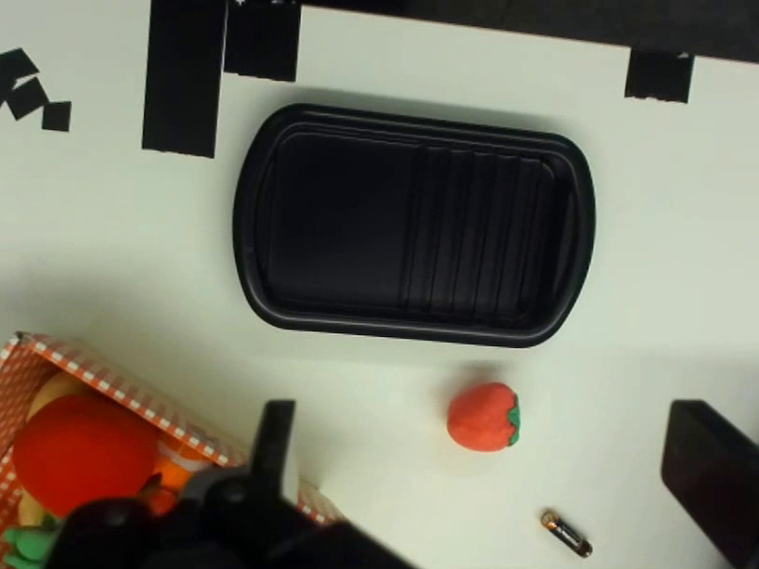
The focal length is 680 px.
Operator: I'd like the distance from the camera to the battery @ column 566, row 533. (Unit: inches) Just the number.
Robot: 22.3
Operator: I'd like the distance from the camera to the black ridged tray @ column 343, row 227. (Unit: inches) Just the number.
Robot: 19.3
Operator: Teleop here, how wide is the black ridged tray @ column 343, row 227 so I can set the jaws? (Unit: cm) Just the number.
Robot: 15.3
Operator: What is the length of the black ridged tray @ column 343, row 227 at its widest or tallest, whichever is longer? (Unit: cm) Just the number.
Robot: 25.6
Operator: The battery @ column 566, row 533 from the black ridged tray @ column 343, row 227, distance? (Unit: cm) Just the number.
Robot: 31.5
